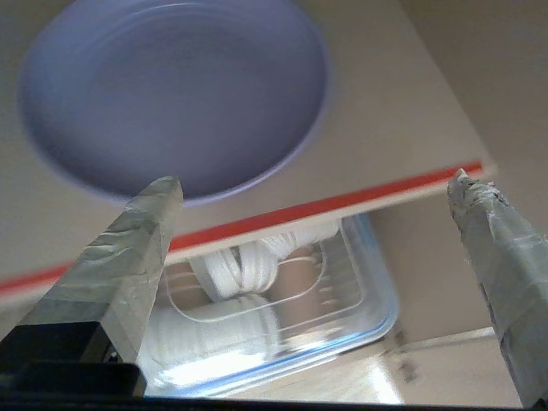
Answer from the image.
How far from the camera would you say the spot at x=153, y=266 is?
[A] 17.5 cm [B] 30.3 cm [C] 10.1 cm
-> [C] 10.1 cm
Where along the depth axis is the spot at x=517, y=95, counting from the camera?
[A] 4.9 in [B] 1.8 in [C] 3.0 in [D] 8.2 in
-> [D] 8.2 in
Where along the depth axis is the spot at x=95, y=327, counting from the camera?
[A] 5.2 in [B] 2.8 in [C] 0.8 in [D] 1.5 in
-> [B] 2.8 in
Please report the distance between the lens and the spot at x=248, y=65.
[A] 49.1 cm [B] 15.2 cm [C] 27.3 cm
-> [C] 27.3 cm
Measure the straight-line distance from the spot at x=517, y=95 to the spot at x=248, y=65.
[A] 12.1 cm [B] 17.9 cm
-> [B] 17.9 cm
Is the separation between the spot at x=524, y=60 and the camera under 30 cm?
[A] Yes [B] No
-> [A] Yes
